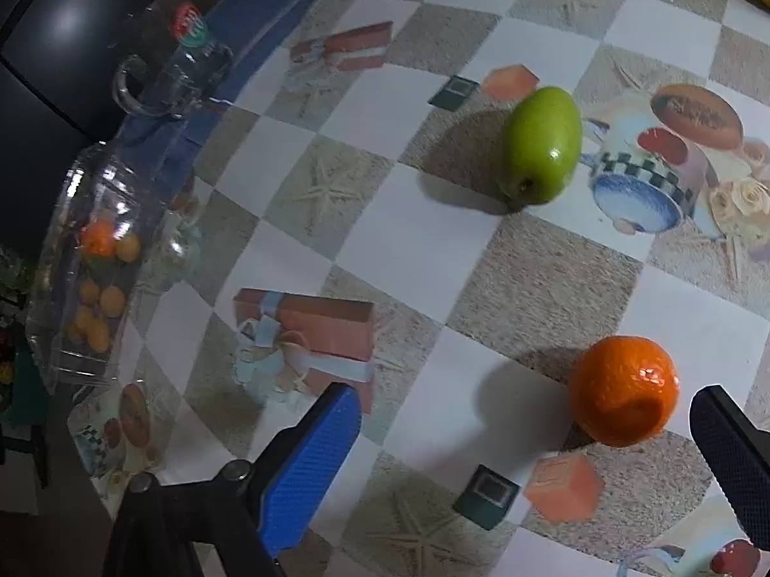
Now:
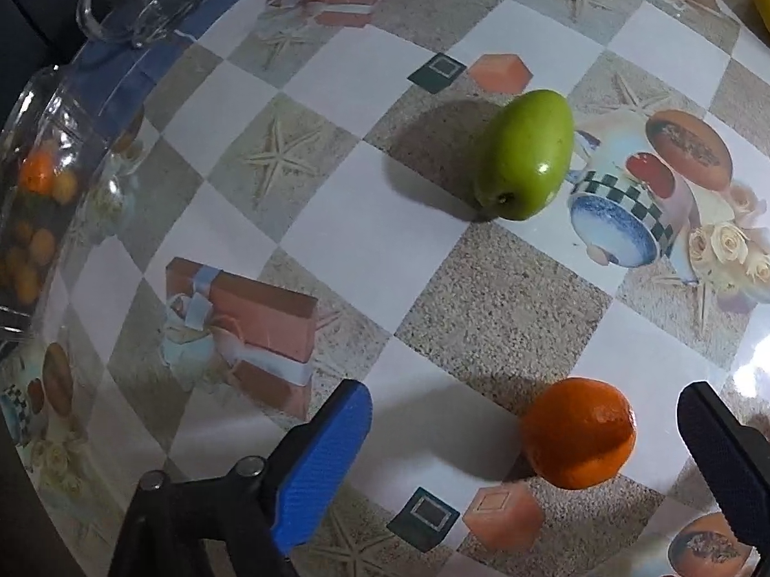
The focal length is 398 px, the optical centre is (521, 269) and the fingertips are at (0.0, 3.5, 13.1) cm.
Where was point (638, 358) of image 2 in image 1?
[676, 317]
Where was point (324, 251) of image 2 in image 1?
[375, 262]
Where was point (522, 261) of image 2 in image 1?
[553, 242]
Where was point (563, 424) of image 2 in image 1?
[603, 384]
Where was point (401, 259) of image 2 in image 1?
[444, 257]
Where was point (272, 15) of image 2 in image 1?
[298, 71]
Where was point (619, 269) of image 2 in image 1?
[646, 236]
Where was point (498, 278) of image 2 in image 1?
[533, 260]
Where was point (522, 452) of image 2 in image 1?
[574, 420]
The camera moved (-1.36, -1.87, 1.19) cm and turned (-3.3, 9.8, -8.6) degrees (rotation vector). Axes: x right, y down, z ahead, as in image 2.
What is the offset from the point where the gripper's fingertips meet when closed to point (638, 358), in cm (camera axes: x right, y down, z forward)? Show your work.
In image 1: (676, 317)
Lens distortion: small
Without the rotation = (676, 317) rotated by (3.3, -9.8, 8.6) degrees = (595, 309)
Shift in y = 309 - 358 = -49 px
Pixels from centre = 309 - 269 = 40 px
Depth = (focal length × move down - pixels from centre × move ahead) / shift = (398 × (-1.87) - 40 × 1.19) / (-49) = (-744.26 - 47.6) / (-49) = -791.86 / (-49) = 16.2 cm
Right of the camera ≈ 5.0 cm
Down from the camera ≈ 3.8 cm
From the fingertips = (right, down, depth) - fingertips = (5.0, 3.8, 16.2) - (0.0, 3.5, 13.1) = (5.0, 0.3, 3.1) cm
Between the fingers? no
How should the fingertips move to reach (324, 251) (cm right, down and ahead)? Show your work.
In image 1: (375, 262)
Lens distortion: noticeable, but triangulation still works here
Without the rotation = (375, 262) rotated by (3.3, -9.8, 8.6) degrees = (296, 208)
Shift in y = 208 - 251 = -43 px
Pixels from centre = 208 - 269 = -61 px
Depth = (focal length × move down - pixels from centre × move ahead) / shift = (398 × (-1.87) - (-61) × 1.19) / (-43) = (-744.26 - (-72.59)) / (-43) = -671.67 / (-43) = 15.6 cm
Right of the camera ≈ -8.5 cm
Down from the camera ≈ -0.8 cm
From the fingertips = (right, down, depth) - fingertips = (-8.5, -0.8, 15.6) - (0.0, 3.5, 13.1) = (-8.5, -4.3, 2.5) cm
Between the fingers? no
